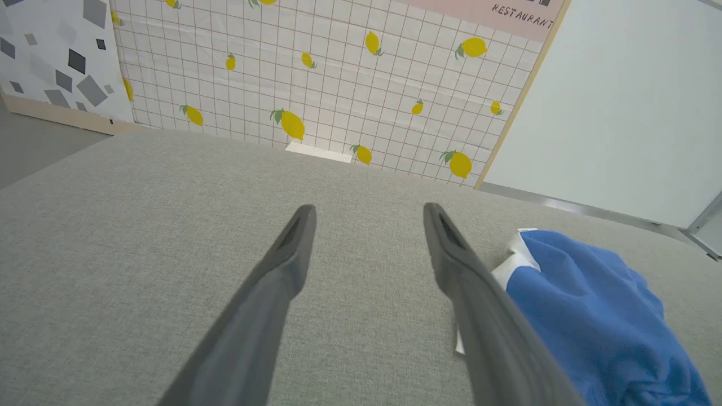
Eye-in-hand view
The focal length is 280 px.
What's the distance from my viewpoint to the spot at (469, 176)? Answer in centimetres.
96.6
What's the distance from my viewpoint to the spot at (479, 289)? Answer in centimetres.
7.1
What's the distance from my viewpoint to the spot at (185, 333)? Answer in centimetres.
18.0
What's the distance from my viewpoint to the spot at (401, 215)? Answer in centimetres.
33.8
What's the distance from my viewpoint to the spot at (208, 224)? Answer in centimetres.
26.3
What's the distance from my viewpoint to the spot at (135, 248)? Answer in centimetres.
22.6
